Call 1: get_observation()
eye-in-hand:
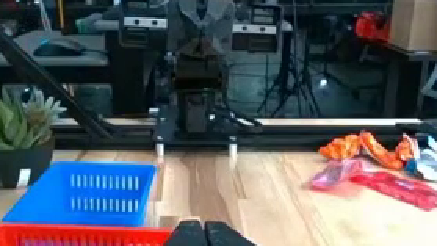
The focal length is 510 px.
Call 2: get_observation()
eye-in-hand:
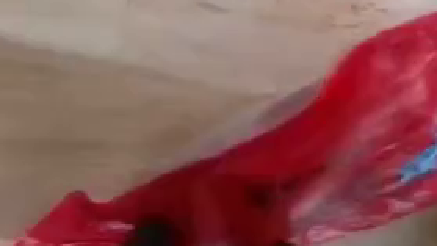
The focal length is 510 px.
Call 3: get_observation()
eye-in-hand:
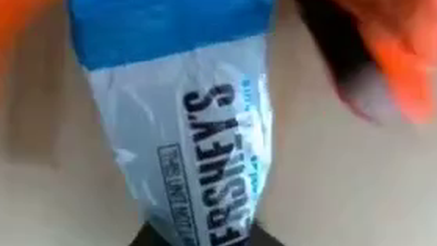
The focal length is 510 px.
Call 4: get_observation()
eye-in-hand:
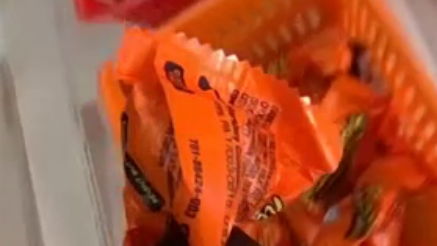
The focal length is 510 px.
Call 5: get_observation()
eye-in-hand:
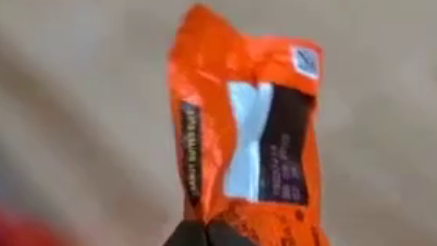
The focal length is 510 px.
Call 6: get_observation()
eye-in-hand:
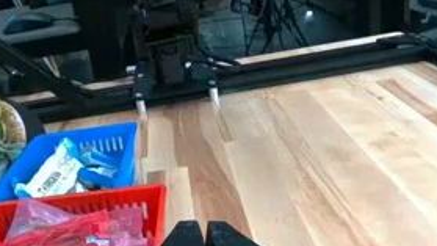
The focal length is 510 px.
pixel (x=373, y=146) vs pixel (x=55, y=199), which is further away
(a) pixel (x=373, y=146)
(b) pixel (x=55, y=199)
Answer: (a)
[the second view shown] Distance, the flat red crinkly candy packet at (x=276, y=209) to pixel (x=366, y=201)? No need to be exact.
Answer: 2 cm
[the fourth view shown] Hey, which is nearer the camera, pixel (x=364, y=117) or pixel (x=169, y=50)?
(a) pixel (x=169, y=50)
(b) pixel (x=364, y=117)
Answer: (a)
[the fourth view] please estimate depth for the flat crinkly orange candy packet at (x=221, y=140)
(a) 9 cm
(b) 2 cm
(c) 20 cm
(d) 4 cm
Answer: (a)
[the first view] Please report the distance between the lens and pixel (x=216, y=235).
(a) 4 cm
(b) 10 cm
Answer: (b)
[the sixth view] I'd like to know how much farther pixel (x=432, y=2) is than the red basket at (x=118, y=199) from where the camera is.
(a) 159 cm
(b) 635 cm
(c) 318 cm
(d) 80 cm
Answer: (c)
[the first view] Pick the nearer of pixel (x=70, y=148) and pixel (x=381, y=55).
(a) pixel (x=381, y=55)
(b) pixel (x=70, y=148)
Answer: (b)
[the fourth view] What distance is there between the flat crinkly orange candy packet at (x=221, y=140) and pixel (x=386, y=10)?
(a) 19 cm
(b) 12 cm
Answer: (b)
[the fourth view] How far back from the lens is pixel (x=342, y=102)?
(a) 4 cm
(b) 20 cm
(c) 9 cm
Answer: (b)
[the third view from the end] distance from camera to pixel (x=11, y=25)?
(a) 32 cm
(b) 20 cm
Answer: (a)
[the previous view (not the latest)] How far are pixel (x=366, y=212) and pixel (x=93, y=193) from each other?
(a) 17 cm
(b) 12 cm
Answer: (a)
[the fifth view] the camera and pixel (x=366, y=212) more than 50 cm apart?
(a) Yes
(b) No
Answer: (b)
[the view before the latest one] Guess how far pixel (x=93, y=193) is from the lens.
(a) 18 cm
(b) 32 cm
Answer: (b)
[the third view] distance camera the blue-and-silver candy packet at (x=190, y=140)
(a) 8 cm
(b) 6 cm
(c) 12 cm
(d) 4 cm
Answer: (a)
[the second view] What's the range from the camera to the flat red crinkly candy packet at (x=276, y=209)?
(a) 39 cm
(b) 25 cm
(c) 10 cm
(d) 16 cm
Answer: (c)
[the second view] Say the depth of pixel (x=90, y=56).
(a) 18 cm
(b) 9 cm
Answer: (b)
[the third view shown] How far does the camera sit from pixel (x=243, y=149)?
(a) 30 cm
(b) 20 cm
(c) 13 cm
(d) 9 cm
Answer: (d)
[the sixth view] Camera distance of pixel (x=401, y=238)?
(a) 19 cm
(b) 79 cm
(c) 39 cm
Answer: (c)
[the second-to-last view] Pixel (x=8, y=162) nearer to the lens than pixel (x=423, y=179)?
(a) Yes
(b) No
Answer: (b)
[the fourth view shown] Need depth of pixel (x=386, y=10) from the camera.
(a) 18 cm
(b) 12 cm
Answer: (a)
